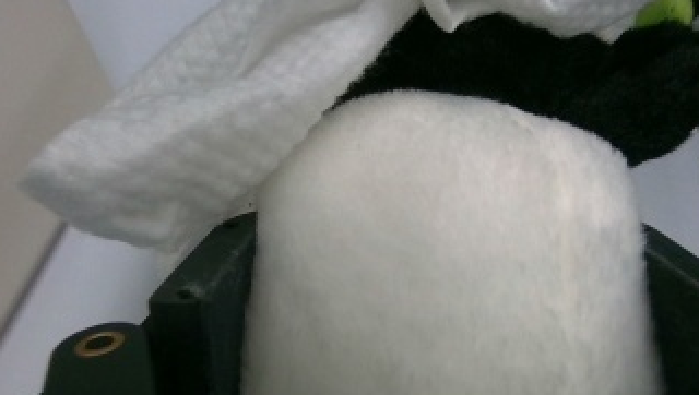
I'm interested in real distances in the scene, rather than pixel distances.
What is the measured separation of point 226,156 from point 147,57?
8.50 inches

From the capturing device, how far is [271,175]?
0.086m

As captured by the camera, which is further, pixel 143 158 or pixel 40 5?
pixel 40 5

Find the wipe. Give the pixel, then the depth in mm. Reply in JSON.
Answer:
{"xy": [219, 112], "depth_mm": 94}

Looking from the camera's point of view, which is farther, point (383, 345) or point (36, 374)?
point (36, 374)

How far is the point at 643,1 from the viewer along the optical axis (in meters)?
0.095

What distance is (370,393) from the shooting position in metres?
0.070

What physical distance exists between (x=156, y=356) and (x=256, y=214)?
0.030 metres

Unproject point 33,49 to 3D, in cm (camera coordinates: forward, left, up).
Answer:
(19.0, 11.9, 5.6)

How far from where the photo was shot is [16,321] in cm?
20.6

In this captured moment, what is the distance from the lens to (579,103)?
11.0 centimetres

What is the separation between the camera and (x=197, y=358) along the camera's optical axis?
0.068 m

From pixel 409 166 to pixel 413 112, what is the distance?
11mm

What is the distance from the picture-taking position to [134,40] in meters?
0.288

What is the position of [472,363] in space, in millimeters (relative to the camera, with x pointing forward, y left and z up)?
(68, -18, -25)

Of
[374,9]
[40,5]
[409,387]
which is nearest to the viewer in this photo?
[409,387]

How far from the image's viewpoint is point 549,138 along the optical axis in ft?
0.268

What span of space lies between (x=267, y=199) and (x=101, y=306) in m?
0.161
